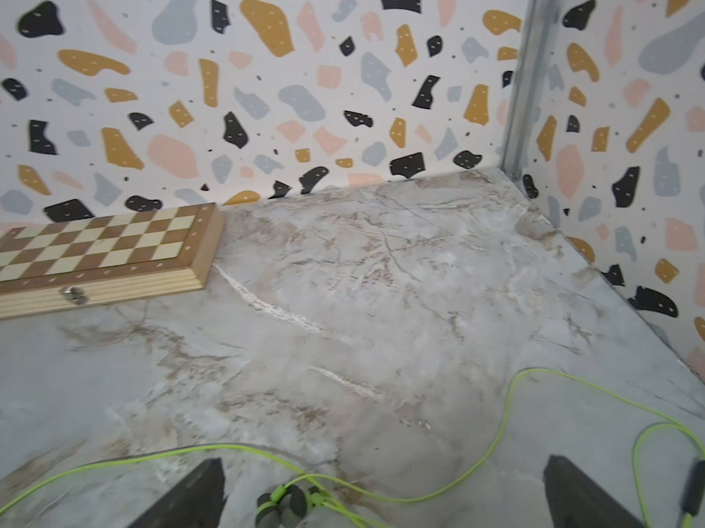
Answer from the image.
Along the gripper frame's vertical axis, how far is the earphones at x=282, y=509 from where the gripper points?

Down 4.4in.

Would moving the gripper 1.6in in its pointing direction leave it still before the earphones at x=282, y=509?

Yes.

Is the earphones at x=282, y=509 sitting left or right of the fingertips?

Left.

